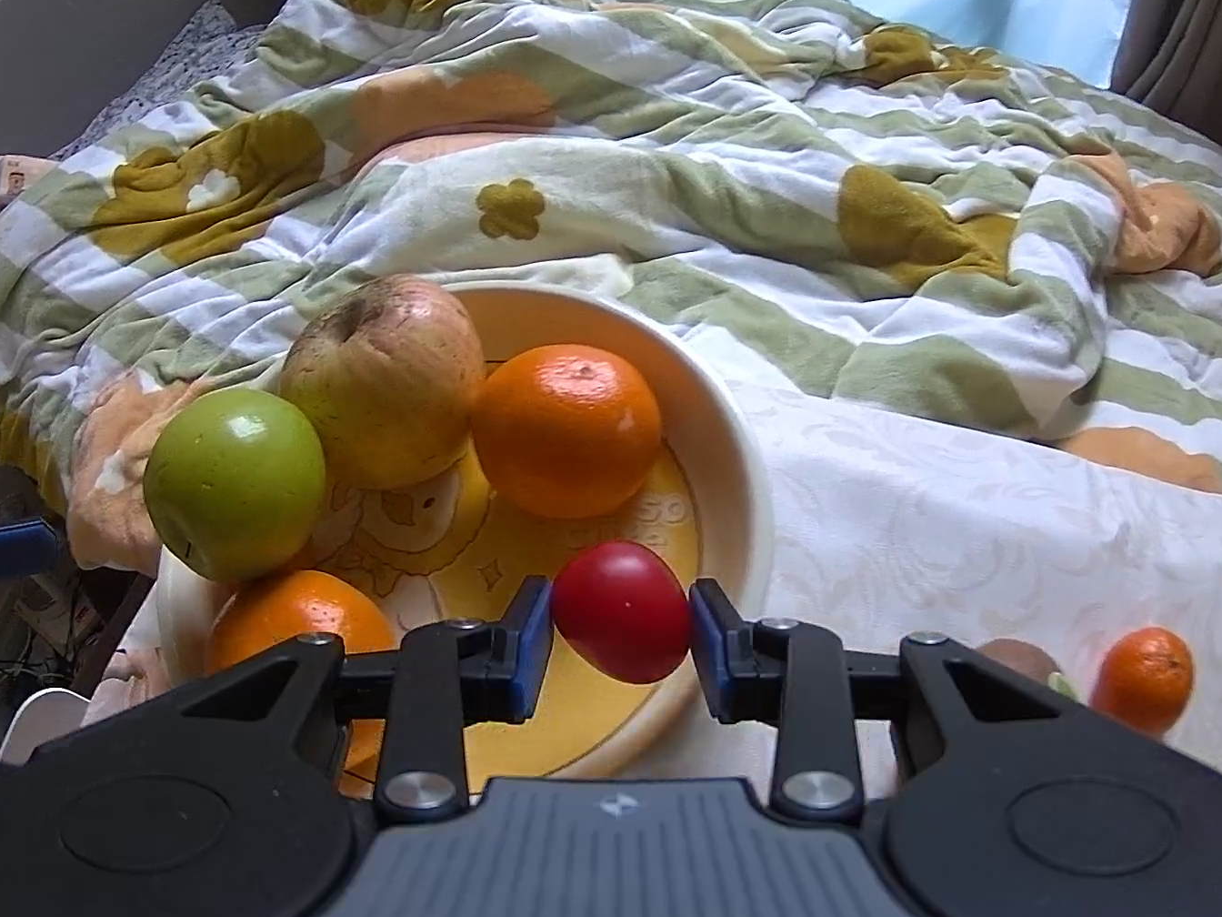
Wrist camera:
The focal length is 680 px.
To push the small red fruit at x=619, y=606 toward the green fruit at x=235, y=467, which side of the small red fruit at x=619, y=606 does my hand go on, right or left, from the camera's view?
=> right
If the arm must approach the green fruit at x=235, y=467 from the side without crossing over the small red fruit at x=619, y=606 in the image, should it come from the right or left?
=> left
